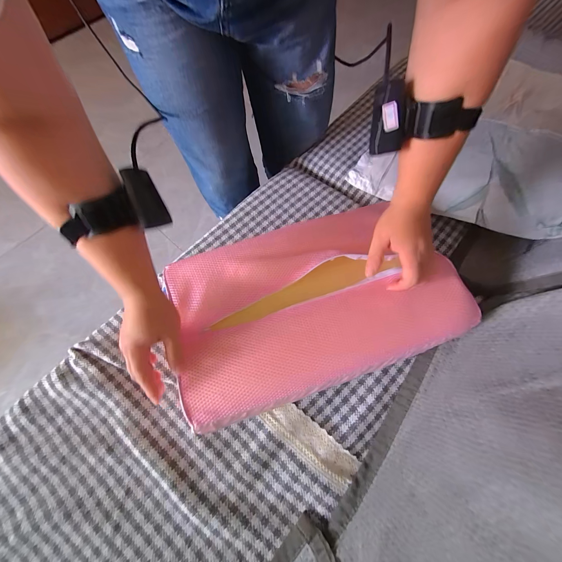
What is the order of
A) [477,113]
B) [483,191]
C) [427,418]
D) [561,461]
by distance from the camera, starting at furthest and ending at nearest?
[483,191] > [427,418] > [477,113] > [561,461]

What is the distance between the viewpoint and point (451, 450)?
30.1cm

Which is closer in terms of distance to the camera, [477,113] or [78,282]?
[477,113]

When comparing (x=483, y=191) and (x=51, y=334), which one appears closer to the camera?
(x=483, y=191)

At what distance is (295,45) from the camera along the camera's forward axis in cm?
40.0

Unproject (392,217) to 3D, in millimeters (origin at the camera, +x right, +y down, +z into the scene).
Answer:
(152, -87, 327)

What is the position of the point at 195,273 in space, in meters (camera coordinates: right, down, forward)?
(-0.148, -0.013, 0.413)

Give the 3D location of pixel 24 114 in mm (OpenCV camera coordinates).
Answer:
(-221, -143, 206)

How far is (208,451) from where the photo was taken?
391 mm

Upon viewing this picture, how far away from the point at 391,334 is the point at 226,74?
514 millimetres

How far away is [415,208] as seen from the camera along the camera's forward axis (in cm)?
31.3

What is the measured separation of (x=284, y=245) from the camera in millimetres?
433

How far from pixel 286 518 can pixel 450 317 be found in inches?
15.48

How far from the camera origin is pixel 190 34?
0.35 m

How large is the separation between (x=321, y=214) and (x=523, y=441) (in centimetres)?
46.4

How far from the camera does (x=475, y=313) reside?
375 millimetres

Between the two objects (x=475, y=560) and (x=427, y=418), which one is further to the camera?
(x=427, y=418)

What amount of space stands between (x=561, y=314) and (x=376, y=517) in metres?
0.36

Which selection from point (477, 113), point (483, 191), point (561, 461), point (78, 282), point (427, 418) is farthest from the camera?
point (78, 282)

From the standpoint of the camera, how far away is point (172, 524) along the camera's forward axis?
36.2 cm

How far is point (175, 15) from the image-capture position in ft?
1.07

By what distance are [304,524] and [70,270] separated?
1130mm

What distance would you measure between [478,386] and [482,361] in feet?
0.17
